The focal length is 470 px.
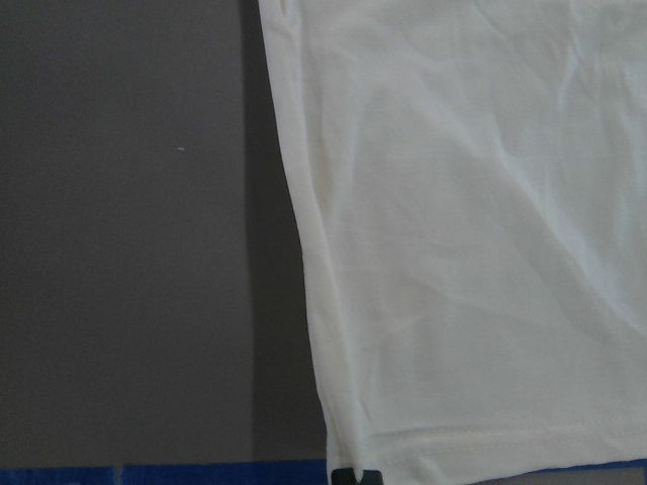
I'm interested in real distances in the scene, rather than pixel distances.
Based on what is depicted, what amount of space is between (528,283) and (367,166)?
91mm

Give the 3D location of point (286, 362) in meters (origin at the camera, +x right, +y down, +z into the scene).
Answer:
(-0.015, 0.047, 0.190)

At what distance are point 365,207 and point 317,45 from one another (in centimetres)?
7.3

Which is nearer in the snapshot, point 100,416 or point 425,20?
point 100,416

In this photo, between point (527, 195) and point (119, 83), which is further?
point (527, 195)

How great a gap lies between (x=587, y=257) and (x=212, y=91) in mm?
185

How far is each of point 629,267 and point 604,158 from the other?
54mm

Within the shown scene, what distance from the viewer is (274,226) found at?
0.194 m

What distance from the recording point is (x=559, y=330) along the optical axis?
215 mm

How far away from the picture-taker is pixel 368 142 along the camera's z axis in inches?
8.02

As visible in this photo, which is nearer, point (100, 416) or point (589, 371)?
point (100, 416)

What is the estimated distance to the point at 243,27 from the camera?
0.647ft

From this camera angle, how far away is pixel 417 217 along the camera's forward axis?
205 millimetres

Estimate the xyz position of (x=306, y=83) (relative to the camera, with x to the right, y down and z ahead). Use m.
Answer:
(-0.007, -0.069, 0.200)

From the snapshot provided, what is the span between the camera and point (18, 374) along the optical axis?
0.563 feet

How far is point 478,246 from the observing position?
210 mm

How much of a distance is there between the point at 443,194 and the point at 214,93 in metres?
0.107

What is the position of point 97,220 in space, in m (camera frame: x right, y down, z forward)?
(-0.087, -0.009, 0.181)

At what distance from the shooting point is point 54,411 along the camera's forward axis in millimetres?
173

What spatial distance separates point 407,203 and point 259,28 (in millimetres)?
98

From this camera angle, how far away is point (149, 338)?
18.1 cm
